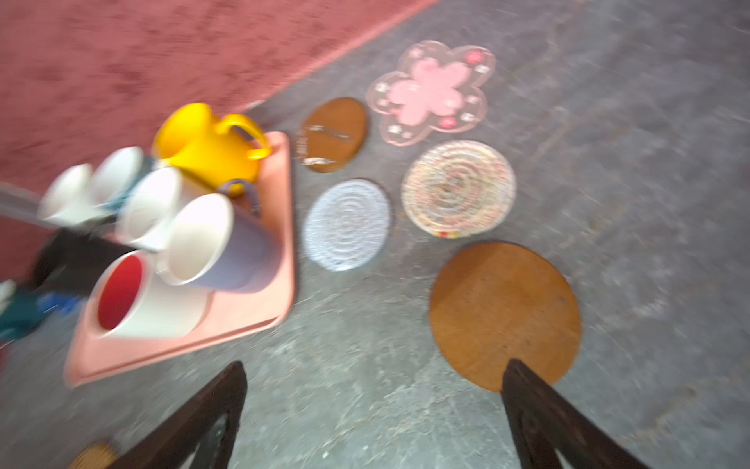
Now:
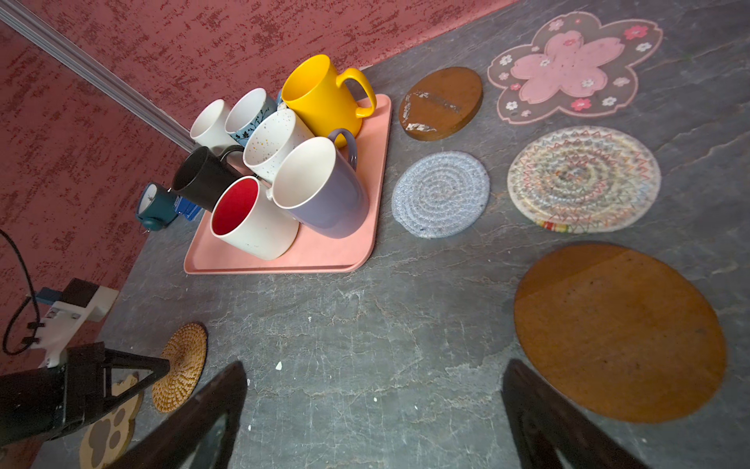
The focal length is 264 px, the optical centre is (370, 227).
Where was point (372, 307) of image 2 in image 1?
[305, 357]
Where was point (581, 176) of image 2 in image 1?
[459, 185]
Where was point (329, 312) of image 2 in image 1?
[261, 376]
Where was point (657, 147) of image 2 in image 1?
[507, 151]
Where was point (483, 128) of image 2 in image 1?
[375, 153]
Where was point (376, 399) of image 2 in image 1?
[326, 454]
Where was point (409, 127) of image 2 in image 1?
[308, 162]
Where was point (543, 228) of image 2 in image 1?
[439, 238]
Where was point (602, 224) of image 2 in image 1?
[481, 224]
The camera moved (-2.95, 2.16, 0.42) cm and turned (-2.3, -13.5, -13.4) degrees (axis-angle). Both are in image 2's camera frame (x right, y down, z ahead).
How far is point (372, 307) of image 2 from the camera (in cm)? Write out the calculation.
In image 1: (305, 357)
Lens distortion: small, but non-square pixels can throw off triangulation
Depth ≈ 27.9 cm
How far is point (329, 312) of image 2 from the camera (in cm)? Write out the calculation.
In image 1: (261, 376)
Lens distortion: small, but non-square pixels can throw off triangulation
Depth ≈ 30.2 cm
